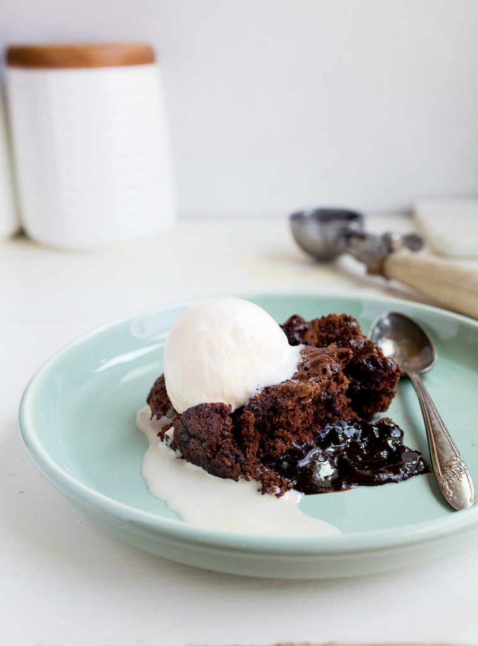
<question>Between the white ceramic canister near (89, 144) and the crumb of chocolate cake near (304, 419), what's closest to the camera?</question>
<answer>the crumb of chocolate cake</answer>
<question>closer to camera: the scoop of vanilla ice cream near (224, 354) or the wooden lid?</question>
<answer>the scoop of vanilla ice cream</answer>
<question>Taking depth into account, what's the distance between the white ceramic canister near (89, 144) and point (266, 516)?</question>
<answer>around 387 mm</answer>
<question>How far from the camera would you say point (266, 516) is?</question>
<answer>around 362 mm</answer>
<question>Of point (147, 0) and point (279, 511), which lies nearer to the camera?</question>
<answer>point (279, 511)</answer>
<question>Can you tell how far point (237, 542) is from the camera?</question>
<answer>around 316 mm</answer>
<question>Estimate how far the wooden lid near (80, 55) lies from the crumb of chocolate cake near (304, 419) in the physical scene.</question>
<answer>around 361 mm</answer>
